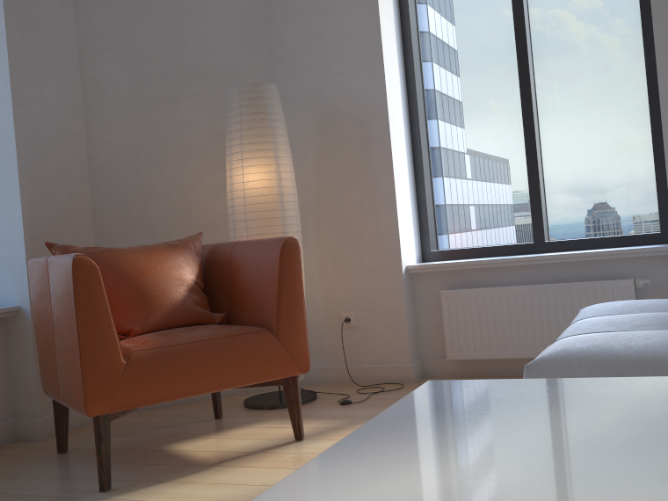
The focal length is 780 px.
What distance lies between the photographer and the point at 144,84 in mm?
4018

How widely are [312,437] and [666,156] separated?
200cm

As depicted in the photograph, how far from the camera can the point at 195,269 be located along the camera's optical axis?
3256mm

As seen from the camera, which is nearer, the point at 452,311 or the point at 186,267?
the point at 186,267

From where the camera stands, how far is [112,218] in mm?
3947

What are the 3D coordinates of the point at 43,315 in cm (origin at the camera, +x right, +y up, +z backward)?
(-109, -24, -299)

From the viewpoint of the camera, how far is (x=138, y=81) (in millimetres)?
4007

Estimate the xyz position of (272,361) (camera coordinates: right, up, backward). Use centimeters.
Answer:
(-23, -42, -295)

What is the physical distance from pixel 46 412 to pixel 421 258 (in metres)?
2.04

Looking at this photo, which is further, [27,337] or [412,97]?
[412,97]

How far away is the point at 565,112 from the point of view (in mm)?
4081

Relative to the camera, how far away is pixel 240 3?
421 centimetres

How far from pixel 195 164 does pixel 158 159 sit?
190 millimetres

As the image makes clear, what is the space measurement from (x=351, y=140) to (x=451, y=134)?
63 cm

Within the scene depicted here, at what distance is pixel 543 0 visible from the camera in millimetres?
4098

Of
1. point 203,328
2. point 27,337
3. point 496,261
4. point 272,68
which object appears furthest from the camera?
point 272,68

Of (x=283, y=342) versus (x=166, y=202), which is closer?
(x=283, y=342)

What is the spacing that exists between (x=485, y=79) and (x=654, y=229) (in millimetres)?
1203

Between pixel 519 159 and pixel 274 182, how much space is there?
54.6 inches

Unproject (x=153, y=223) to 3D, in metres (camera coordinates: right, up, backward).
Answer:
(-0.92, 0.14, -4.02)

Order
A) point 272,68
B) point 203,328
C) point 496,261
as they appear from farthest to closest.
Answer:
point 272,68 > point 496,261 > point 203,328

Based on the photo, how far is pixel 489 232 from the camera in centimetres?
428

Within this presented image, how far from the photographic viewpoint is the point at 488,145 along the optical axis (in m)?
4.26
